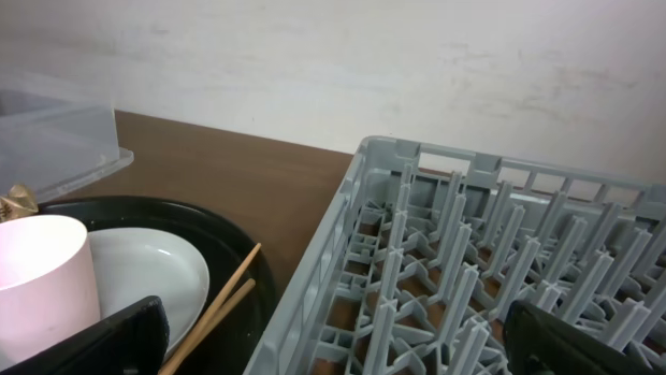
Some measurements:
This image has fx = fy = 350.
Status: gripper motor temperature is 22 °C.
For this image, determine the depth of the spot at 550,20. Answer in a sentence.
It's 47.9 cm away.

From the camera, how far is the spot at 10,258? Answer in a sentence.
That's 24.0 cm.

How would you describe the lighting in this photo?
Fairly dim and soft

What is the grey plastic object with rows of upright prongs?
It is a dish rack.

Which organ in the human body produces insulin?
Insulin is produced by the pancreas.

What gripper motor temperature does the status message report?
The reported gripper motor temperature is 22 °C.

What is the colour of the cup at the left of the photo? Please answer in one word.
Pink

